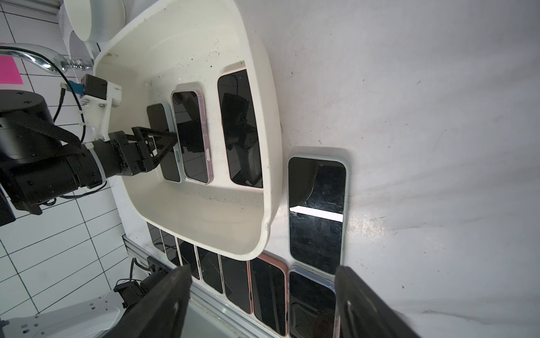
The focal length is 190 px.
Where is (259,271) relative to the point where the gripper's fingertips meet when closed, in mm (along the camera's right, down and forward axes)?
(-7, 113, 230)

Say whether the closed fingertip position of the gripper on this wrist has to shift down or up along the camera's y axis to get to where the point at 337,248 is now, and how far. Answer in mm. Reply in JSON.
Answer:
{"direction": "down", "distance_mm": 41}

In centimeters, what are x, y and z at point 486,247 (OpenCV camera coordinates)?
(19.4, 6.3, 16.3)

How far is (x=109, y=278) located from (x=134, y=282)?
14.29 inches

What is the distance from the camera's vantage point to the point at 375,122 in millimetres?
185

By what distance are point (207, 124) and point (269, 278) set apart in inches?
10.27

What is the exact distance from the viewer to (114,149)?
274 millimetres

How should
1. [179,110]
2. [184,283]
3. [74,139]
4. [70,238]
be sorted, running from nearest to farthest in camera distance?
1. [184,283]
2. [74,139]
3. [179,110]
4. [70,238]

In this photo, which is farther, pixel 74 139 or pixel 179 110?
pixel 179 110

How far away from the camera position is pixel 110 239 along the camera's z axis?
0.72m

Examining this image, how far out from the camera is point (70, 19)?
0.36 metres

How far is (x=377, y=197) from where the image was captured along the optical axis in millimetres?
201

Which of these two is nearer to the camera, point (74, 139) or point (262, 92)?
point (262, 92)

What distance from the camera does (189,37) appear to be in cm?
26.5

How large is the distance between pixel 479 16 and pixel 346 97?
0.315ft

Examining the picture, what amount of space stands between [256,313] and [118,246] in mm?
679

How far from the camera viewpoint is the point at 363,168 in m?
0.20

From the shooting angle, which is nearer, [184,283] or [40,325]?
[184,283]

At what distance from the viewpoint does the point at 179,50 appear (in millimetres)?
298

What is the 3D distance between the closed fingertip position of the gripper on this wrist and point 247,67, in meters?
0.14

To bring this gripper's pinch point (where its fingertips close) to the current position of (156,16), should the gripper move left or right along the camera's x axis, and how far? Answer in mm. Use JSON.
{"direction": "left", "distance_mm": 118}

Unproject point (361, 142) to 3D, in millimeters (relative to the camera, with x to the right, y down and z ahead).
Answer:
(102, -26, 196)

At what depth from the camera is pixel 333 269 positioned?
9.70 inches

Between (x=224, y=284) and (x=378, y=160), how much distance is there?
0.38 meters

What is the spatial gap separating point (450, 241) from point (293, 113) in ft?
0.64

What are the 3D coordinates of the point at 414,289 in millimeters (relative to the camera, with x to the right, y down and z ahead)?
(164, 122, 204)

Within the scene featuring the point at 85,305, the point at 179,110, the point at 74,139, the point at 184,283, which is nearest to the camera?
the point at 184,283
